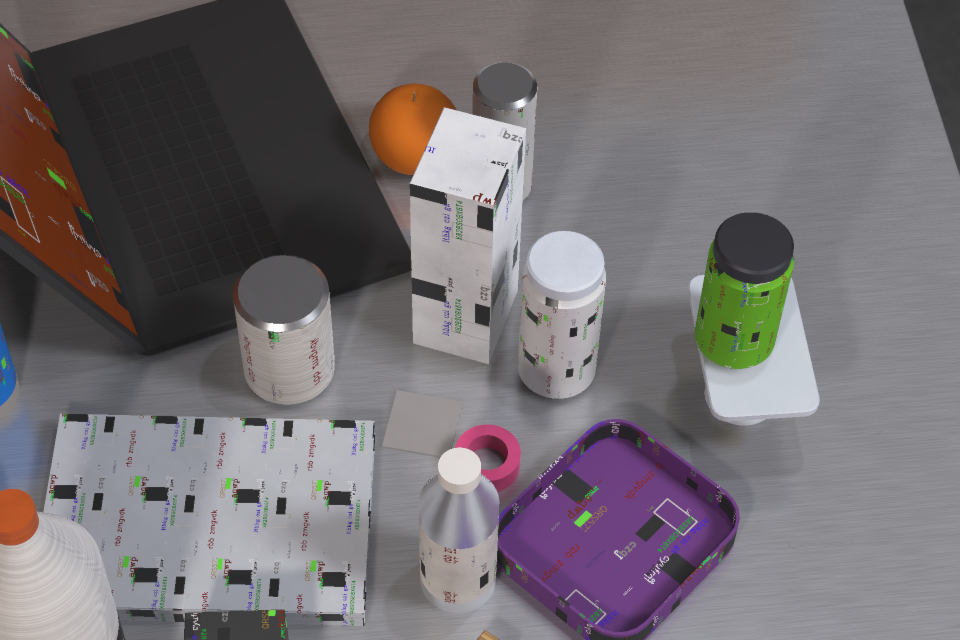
The book at (222, 512) is at a depth of 1.5 m.
Along the camera's viewing axis, the box at (466, 233) is 1.5 m out.
The tile at (422, 424) appears at a camera distance of 1.6 m.
